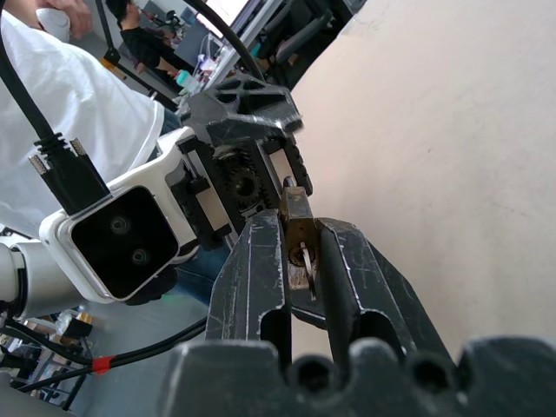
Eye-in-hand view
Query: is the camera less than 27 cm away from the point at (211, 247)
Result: yes
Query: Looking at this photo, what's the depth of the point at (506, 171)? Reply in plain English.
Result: The z-distance from the camera to the point at (506, 171) is 20.5 cm.
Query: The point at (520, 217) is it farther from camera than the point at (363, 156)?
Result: no
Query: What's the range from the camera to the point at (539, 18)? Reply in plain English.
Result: From the viewpoint of this photo, the point at (539, 18) is 24.8 cm away.
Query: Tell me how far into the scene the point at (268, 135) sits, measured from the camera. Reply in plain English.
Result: The estimated depth of the point at (268, 135) from the camera is 12.6 cm.
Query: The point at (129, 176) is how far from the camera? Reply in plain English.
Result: The point at (129, 176) has a depth from the camera of 14.5 cm.
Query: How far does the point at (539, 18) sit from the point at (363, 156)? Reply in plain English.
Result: As the crow flies, the point at (363, 156) to the point at (539, 18) is 16.2 cm.
